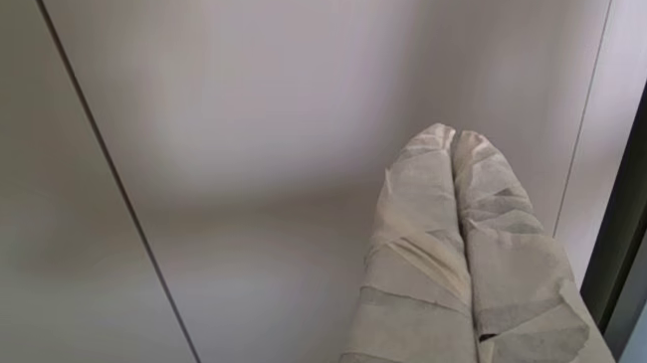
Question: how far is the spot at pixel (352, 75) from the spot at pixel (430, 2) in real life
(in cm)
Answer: 8.9

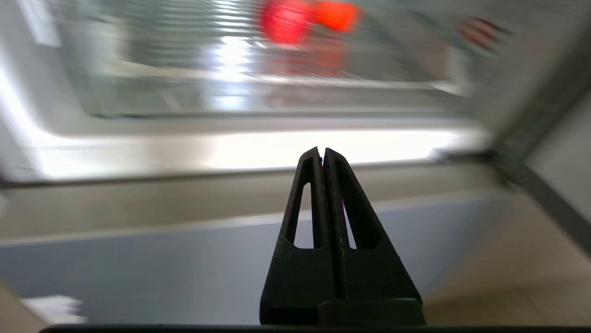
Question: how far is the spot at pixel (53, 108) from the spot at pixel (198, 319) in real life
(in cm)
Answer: 32.0

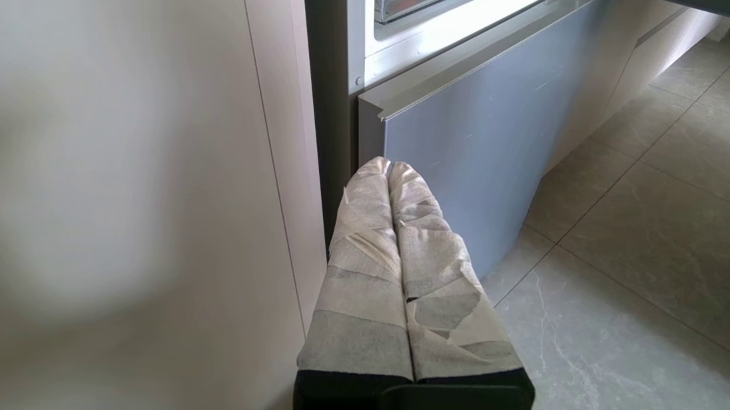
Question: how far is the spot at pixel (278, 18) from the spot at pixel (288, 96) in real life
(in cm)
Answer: 8.7

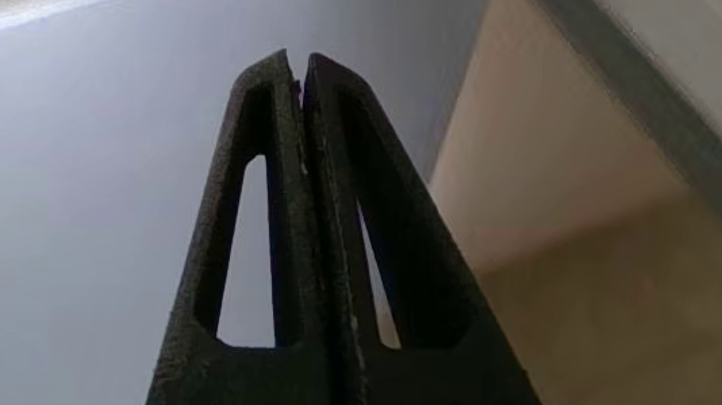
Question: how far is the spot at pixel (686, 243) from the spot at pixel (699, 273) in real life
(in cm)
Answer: 4.8

